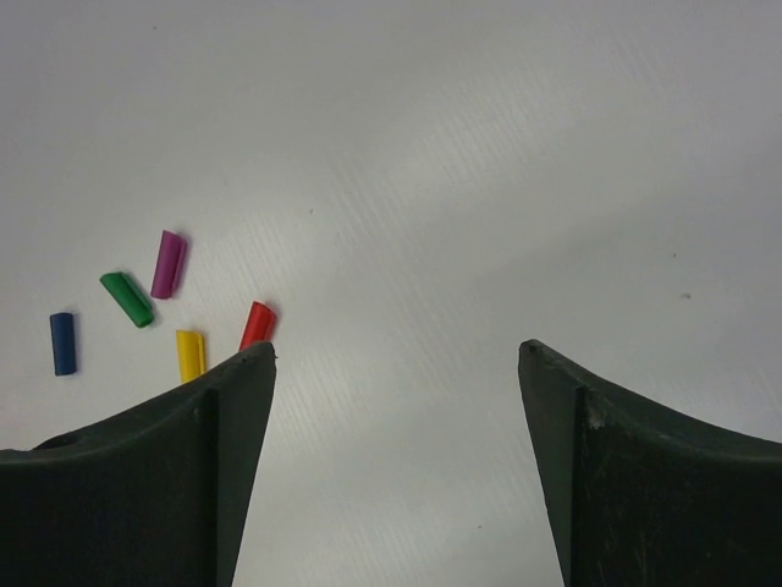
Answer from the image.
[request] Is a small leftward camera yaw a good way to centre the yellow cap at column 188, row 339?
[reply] yes
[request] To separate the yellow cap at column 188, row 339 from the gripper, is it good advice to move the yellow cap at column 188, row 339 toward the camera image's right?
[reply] no
